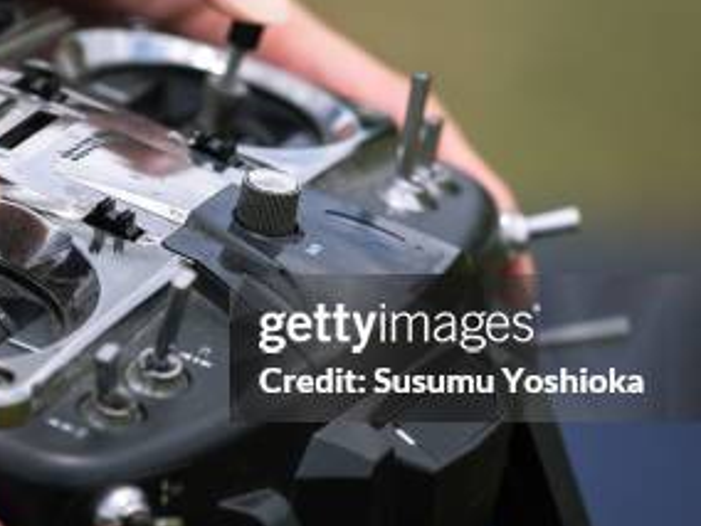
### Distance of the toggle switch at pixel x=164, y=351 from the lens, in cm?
55.8 cm

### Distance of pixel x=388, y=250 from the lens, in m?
0.601 m

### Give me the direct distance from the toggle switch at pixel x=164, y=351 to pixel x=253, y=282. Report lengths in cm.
3.3 cm

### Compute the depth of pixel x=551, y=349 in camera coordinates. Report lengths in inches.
25.6 in

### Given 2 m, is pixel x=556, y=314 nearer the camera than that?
yep

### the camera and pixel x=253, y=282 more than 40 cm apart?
yep

